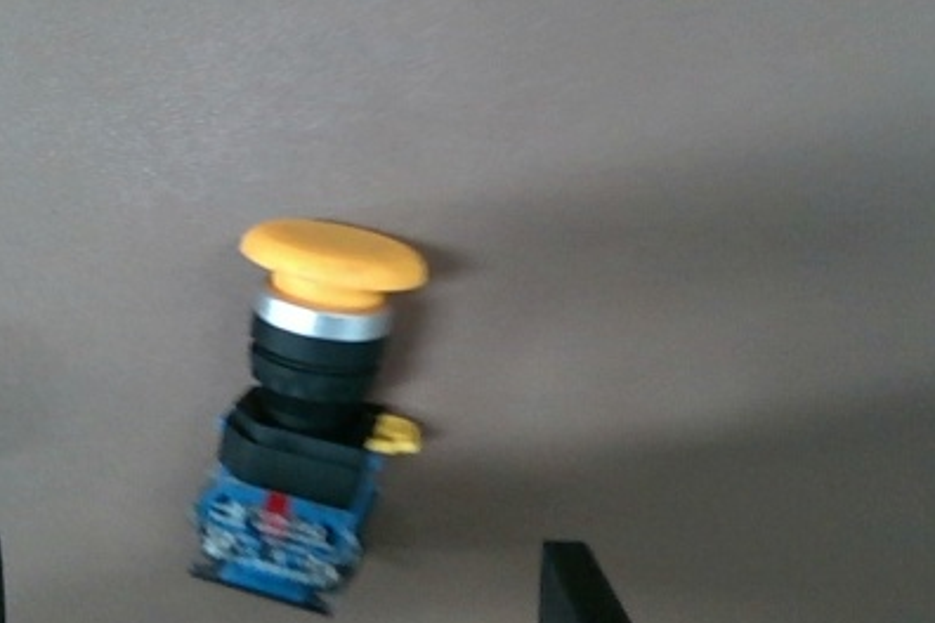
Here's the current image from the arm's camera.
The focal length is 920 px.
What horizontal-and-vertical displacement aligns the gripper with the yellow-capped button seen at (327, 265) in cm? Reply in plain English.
In its own frame, the gripper should go toward the yellow-capped button seen at (327, 265) by 0.8 cm to the right and 4.9 cm up.
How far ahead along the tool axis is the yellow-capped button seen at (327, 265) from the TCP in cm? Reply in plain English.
The fingertips would draw even with the yellow-capped button seen at (327, 265) after a forward move of 2.8 cm.
